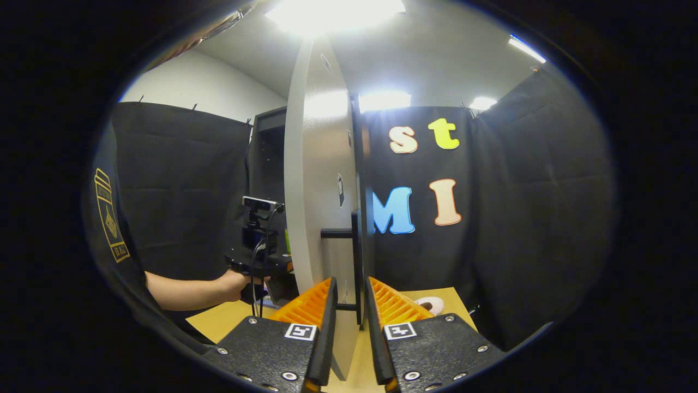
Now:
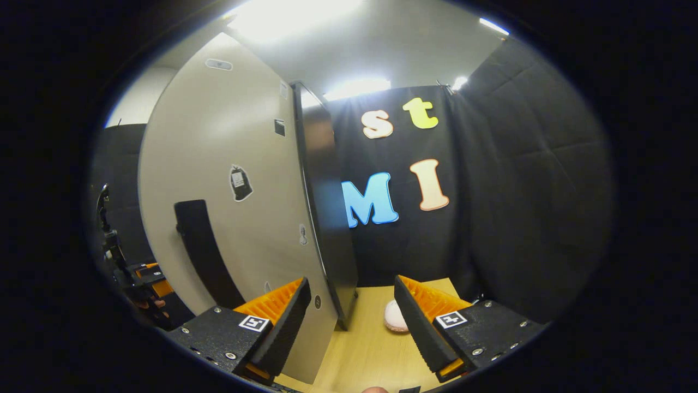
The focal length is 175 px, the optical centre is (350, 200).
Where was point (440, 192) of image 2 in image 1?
[454, 210]
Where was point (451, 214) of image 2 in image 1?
[462, 230]
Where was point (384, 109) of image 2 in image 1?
[411, 126]
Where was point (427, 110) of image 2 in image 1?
[450, 131]
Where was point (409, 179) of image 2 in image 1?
[428, 195]
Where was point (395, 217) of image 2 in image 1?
[411, 229]
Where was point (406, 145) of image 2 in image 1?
[428, 163]
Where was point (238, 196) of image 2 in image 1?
[340, 203]
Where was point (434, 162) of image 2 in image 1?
[452, 182]
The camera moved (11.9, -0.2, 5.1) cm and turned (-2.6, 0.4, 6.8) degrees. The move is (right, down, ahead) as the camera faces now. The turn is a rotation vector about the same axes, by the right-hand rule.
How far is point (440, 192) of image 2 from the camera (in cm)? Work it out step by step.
Same point in image 1: (454, 210)
Lens distortion: too large to triangulate
Depth: about 83.1 cm
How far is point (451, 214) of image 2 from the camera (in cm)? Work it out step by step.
Same point in image 1: (462, 230)
Lens distortion: too large to triangulate
Depth: about 79.7 cm
